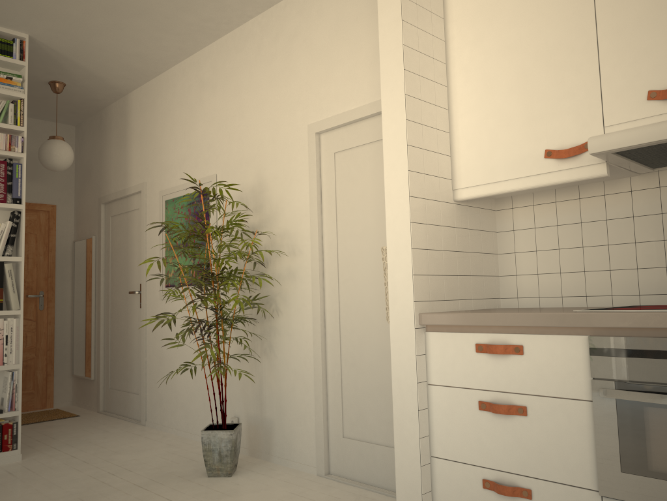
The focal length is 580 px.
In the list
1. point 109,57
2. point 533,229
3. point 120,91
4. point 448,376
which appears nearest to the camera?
point 448,376

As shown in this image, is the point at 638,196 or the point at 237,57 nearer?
the point at 638,196

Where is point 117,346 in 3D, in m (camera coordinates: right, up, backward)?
(-1.97, -0.91, -5.27)

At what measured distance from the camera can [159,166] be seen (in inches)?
188

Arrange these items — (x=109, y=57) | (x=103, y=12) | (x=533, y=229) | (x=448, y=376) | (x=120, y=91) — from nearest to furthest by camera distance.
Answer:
(x=448, y=376), (x=533, y=229), (x=103, y=12), (x=109, y=57), (x=120, y=91)

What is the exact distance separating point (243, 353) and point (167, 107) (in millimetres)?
2175

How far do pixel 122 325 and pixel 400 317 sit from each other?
380cm

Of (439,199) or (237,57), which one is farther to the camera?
(237,57)

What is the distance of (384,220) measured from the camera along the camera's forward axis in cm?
305

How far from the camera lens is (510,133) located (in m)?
2.14

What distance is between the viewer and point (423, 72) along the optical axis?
2.25 m

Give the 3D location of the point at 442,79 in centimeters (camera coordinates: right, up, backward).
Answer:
(44, 67, -234)

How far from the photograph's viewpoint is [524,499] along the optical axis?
1810mm

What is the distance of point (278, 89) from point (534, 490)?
2.76 m

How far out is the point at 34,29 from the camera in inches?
157

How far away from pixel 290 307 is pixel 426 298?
151 cm

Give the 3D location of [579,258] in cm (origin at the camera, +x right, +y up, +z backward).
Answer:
(97, -5, -228)

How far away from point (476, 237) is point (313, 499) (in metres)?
1.55

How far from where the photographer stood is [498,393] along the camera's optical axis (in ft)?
6.20

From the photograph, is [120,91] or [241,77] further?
[120,91]

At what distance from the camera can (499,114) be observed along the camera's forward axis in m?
2.18

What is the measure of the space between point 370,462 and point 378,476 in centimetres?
8

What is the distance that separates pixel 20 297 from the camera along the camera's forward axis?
12.8 feet
